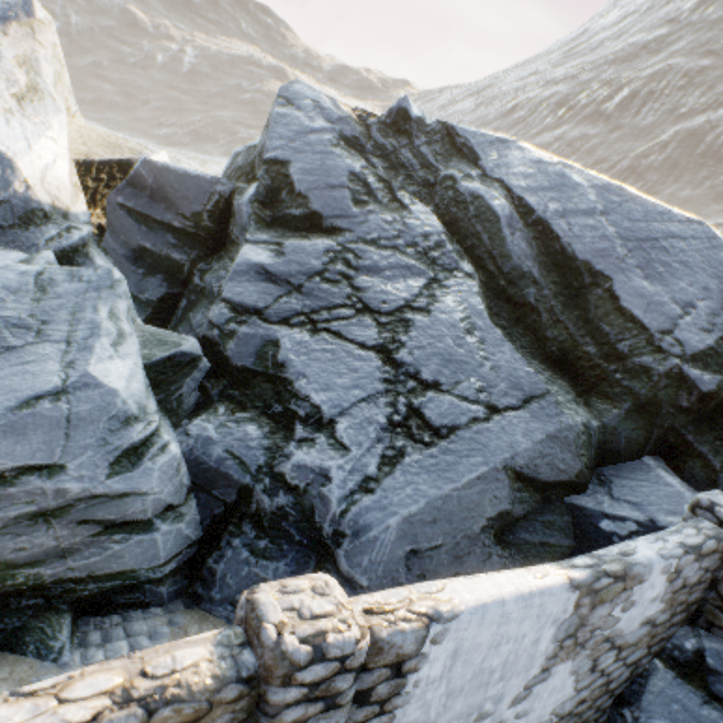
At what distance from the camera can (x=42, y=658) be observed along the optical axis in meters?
6.93

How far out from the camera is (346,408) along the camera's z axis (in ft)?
27.0

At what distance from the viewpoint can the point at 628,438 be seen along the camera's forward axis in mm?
9280

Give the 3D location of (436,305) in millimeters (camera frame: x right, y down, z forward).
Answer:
(1262, -890, 9746)

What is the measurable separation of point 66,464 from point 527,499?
5.81m

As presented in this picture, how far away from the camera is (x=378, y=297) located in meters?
9.91

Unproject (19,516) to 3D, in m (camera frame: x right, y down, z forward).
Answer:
(-3.51, 1.64, 6.56)

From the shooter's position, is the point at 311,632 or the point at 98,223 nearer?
the point at 311,632

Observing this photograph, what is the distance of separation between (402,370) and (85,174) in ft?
32.9

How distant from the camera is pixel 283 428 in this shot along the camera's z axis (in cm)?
853

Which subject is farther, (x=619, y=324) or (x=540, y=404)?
(x=619, y=324)

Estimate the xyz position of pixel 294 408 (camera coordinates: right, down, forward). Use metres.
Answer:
(-0.91, 0.69, 8.65)

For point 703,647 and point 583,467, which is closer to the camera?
point 703,647

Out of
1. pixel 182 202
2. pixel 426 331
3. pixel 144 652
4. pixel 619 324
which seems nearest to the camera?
pixel 144 652

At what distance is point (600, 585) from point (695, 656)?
9.04ft

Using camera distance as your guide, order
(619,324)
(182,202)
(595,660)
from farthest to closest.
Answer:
(182,202)
(619,324)
(595,660)

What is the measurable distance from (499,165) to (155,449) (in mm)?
8952

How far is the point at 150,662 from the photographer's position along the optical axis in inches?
141

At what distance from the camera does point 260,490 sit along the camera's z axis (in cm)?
800

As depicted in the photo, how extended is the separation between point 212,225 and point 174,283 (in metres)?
1.76

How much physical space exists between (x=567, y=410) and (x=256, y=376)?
15.1 ft

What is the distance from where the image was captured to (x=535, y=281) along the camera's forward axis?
10866 millimetres

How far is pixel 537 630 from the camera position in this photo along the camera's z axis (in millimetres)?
5231
